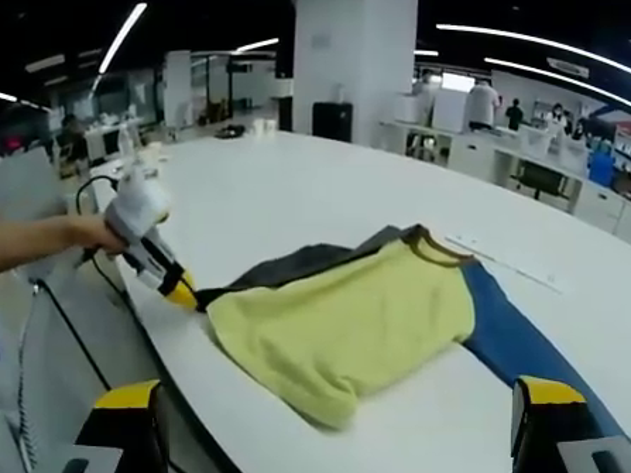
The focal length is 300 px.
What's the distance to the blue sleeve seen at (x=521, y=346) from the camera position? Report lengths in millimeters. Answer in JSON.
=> {"answer_mm": 325}
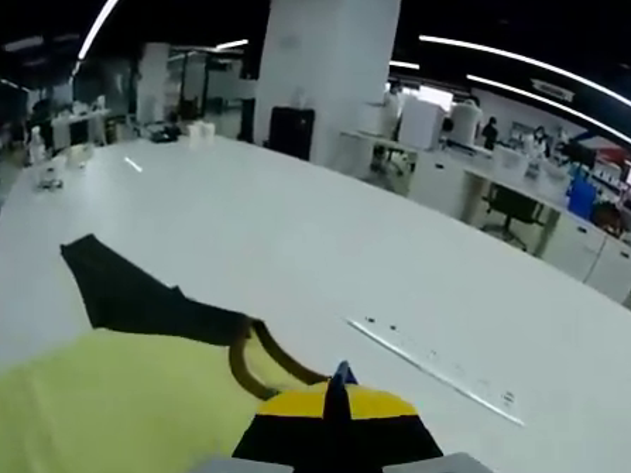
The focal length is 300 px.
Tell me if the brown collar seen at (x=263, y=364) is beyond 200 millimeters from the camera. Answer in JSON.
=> {"answer": true}
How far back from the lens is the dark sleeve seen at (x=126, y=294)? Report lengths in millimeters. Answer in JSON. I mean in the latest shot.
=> {"answer_mm": 382}
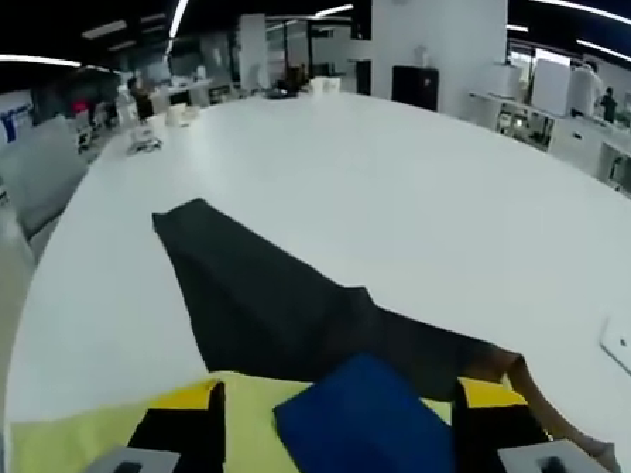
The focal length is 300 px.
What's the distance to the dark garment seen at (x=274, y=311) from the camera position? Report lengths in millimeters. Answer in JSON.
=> {"answer_mm": 249}
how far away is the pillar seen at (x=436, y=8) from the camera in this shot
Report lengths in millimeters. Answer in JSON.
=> {"answer_mm": 1849}
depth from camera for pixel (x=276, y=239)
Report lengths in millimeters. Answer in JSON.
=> {"answer_mm": 344}
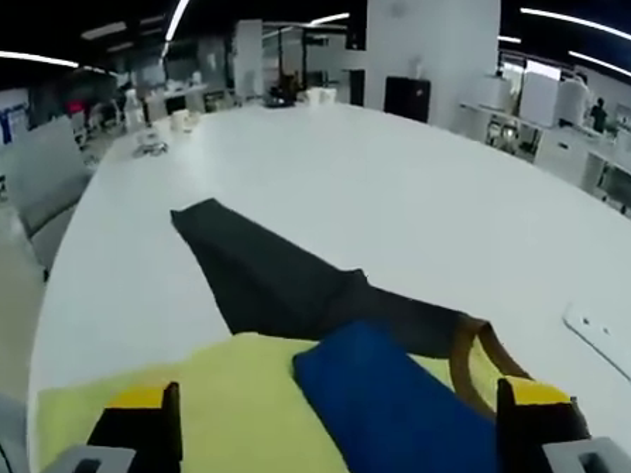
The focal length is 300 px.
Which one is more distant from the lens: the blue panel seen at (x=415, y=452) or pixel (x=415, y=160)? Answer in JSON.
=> {"answer": "pixel (x=415, y=160)"}
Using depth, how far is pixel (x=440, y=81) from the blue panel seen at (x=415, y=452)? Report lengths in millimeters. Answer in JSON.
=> {"answer_mm": 2732}
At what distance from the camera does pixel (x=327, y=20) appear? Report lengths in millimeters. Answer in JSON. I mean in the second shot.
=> {"answer_mm": 2300}
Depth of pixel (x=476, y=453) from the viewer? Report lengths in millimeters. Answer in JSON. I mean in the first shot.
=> {"answer_mm": 208}
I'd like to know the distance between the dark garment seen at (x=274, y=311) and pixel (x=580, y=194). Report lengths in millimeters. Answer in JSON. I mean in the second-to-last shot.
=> {"answer_mm": 630}
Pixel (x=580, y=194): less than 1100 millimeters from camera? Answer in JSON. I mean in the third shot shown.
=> {"answer": true}
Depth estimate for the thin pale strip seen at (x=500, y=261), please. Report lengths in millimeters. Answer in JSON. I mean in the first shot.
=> {"answer_mm": 525}
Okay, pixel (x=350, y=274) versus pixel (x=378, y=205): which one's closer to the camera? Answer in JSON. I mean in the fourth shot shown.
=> {"answer": "pixel (x=350, y=274)"}
